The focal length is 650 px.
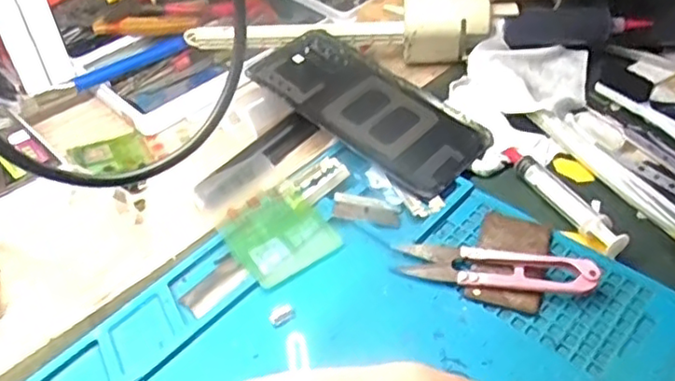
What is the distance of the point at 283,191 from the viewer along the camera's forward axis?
15.35 inches

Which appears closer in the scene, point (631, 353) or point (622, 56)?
point (631, 353)

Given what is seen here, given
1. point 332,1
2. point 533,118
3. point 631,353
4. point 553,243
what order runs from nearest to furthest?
1. point 631,353
2. point 553,243
3. point 533,118
4. point 332,1

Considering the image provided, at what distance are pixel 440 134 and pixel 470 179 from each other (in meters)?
0.036

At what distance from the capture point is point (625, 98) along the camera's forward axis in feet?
1.394

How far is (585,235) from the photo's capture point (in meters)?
0.359

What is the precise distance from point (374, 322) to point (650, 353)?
13.2cm

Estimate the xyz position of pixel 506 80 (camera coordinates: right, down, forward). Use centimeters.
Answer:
(11.9, -7.7, 45.8)

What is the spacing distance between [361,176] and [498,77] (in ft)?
0.441

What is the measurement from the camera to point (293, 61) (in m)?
0.455

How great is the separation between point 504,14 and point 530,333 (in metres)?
0.243

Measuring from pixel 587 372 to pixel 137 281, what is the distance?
9.23 inches

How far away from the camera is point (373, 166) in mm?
398

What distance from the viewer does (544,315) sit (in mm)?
328

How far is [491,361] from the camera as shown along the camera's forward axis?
31.2 centimetres

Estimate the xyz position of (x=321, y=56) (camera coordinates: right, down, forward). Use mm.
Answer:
(-11, -94, 461)

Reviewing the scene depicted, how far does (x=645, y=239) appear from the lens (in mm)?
359

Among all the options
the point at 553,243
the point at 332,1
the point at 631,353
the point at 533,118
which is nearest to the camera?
the point at 631,353

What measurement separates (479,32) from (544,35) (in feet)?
0.275

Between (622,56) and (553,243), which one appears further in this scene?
(622,56)

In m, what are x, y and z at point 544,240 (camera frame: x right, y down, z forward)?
(0.114, 0.027, 0.360)

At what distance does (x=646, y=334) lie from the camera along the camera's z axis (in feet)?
1.043

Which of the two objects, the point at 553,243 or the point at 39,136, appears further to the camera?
the point at 39,136
